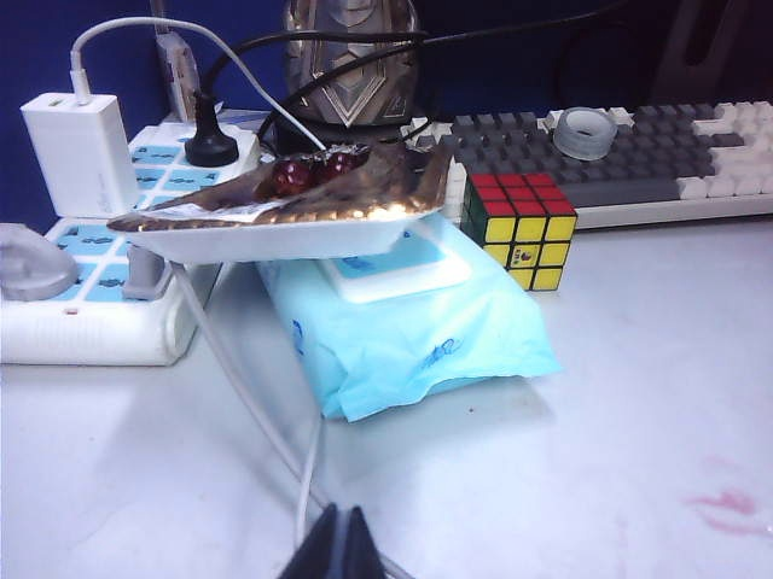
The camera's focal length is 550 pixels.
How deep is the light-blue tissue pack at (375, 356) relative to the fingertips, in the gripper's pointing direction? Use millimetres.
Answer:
About 136mm
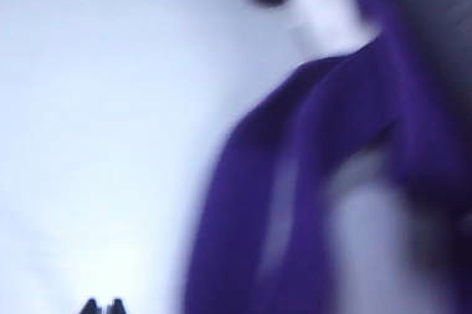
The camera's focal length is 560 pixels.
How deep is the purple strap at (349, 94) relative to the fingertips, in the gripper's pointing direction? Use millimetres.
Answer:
About 124mm
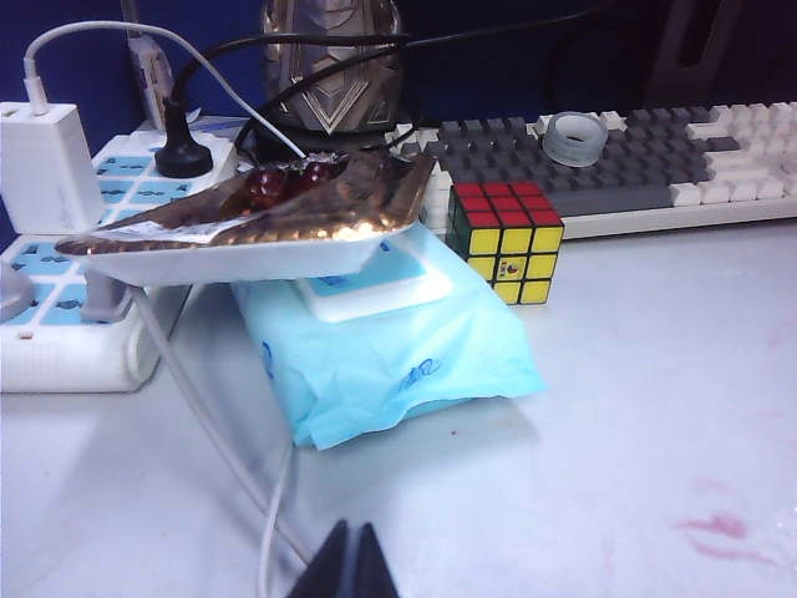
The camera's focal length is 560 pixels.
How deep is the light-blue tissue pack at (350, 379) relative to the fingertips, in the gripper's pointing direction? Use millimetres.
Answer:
About 129mm
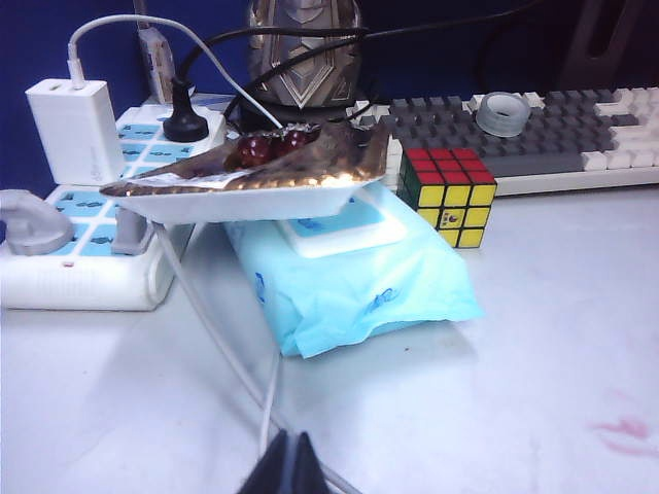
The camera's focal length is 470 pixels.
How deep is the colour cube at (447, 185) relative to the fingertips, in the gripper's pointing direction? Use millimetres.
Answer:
About 234mm
